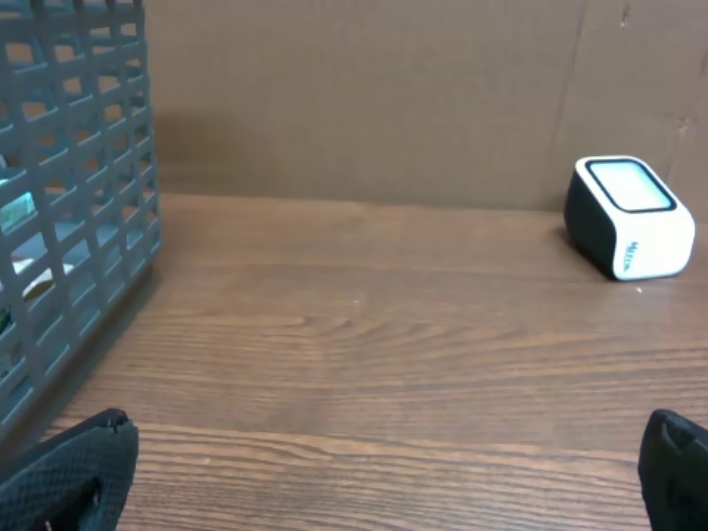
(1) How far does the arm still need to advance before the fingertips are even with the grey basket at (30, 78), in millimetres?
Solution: 179
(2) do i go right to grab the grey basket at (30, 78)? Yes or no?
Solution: No.
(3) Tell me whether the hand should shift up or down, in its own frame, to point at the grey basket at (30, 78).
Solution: up
